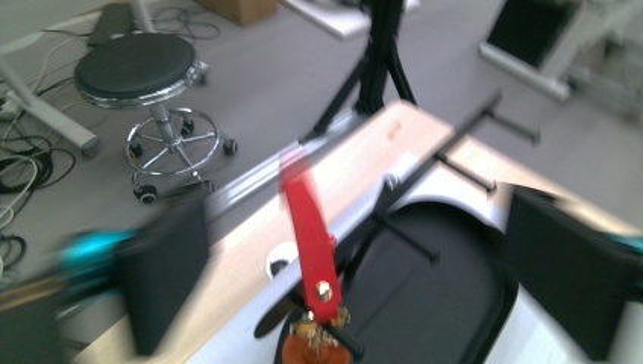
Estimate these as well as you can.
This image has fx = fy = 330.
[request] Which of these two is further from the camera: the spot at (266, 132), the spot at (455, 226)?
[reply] The spot at (266, 132)
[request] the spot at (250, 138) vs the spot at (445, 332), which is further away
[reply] The spot at (250, 138)
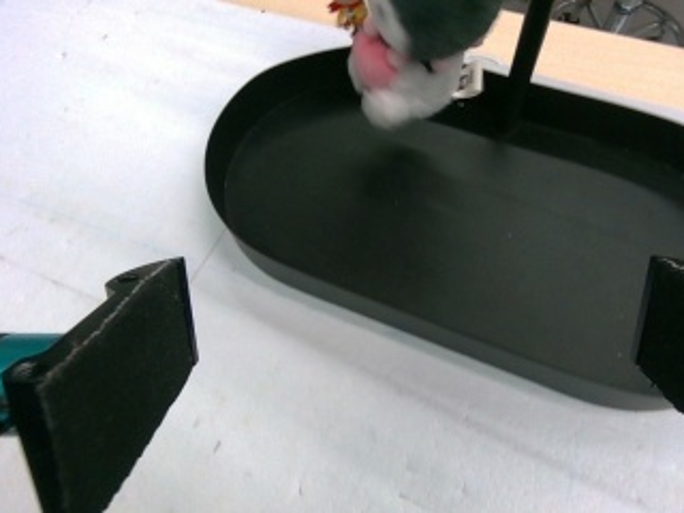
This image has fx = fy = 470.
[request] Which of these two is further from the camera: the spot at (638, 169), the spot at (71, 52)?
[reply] The spot at (71, 52)
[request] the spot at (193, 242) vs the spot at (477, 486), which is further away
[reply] The spot at (193, 242)
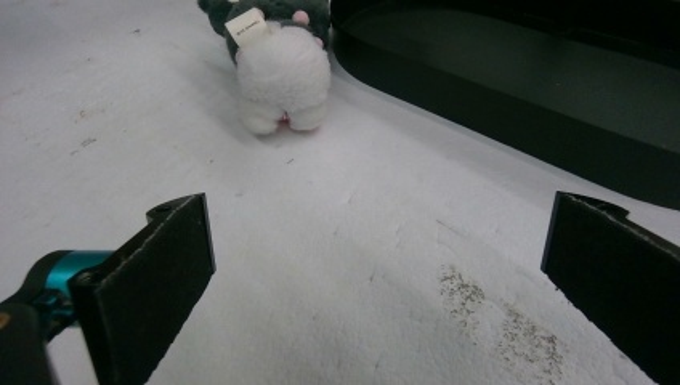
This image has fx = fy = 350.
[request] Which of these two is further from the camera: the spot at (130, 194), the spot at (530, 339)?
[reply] The spot at (130, 194)
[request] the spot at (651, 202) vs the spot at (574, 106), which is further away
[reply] The spot at (574, 106)
